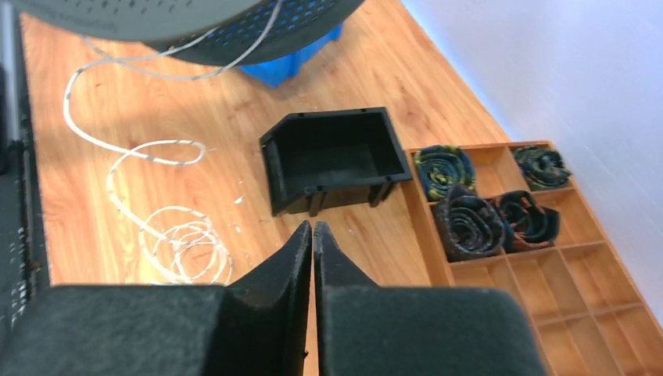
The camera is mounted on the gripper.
How much reach is still needed along the approach axis to get level with the blue bin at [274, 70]? Use centimeters. Leave out the unit. -> 38.7
How much farther forward along the approach axis is the wooden divided tray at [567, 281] than the fingertips? Use centimeters. Leave out the unit. -> 10.9
Sideways, where's the wooden divided tray compared to the fingertips? Use centimeters. -> 32.1 to the right
